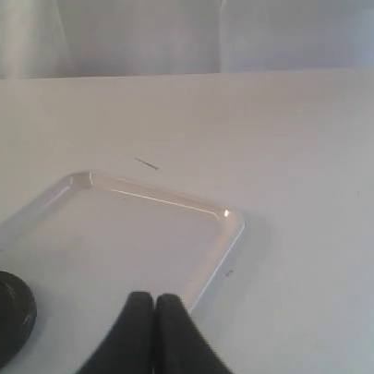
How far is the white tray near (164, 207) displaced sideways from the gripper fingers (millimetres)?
My estimate is 14 millimetres right.
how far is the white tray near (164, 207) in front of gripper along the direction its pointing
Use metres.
Roughly 0.290 metres ahead of the tips.
